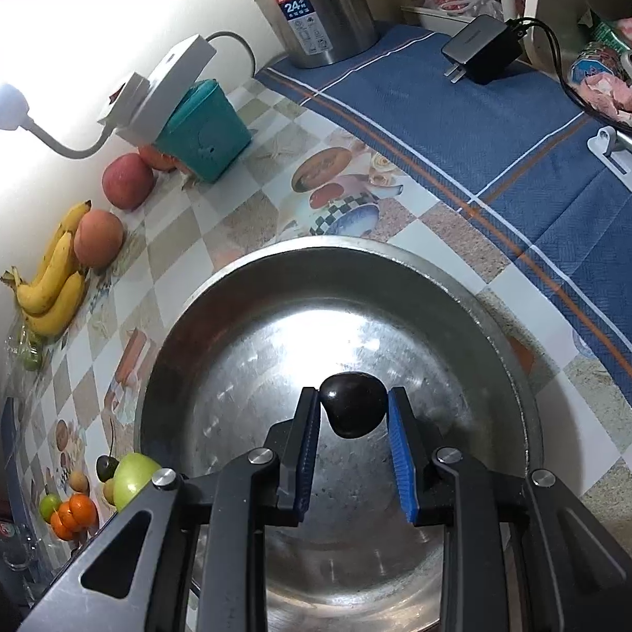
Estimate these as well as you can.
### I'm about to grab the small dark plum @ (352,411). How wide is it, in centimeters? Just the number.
2.6

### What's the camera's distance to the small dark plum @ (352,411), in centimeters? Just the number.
11.9

